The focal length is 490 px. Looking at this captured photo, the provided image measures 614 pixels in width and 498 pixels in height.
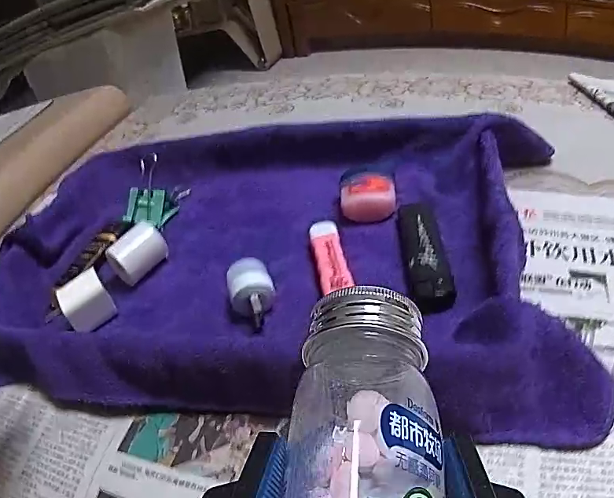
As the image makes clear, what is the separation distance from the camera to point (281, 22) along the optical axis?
6.630 feet

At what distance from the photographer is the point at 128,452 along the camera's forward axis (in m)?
0.20

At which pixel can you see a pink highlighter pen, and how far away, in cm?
[333,260], 25.6 cm

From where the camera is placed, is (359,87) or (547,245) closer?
(547,245)

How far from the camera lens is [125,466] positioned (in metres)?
0.20

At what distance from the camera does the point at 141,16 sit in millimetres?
1368

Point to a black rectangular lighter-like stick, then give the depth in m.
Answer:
(426, 258), 0.245 m

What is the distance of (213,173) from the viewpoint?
38.1 cm

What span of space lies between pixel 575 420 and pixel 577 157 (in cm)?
24.2

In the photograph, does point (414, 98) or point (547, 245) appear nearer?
point (547, 245)

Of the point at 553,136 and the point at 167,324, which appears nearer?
the point at 167,324

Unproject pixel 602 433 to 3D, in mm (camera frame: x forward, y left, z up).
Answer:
(161, -120, -73)

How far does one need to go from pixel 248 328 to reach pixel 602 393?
0.568 feet

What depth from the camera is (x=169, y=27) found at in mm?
1579

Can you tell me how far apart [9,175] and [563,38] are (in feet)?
6.54

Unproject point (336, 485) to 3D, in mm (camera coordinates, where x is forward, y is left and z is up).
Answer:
(84, -5, -45)

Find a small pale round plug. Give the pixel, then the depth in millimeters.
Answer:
[251, 285], 239 millimeters

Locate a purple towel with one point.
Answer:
(292, 354)

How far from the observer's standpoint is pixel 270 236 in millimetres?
304

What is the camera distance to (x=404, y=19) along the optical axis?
1.86 m

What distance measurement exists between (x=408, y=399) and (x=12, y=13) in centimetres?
458.7

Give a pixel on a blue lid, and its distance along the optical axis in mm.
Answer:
(369, 195), 289 mm
